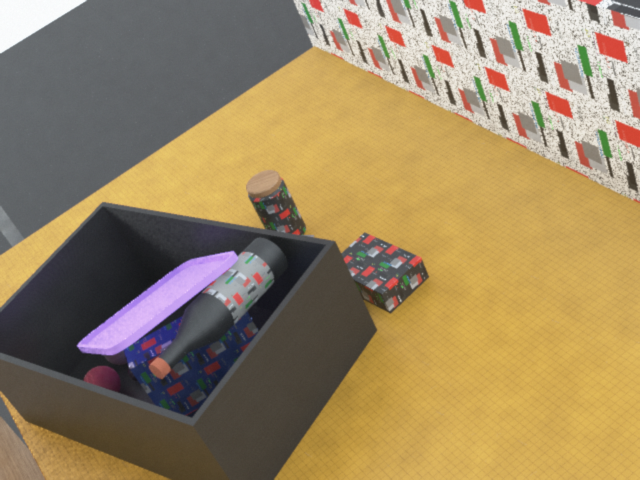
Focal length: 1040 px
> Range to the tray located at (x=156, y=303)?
approximately 1.85 m
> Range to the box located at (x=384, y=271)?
approximately 1.89 m
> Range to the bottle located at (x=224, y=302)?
approximately 1.70 m
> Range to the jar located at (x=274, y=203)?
approximately 2.06 m
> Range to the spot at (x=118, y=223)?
approximately 2.10 m
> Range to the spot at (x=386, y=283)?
approximately 1.86 m
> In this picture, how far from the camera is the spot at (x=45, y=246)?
approximately 2.48 m
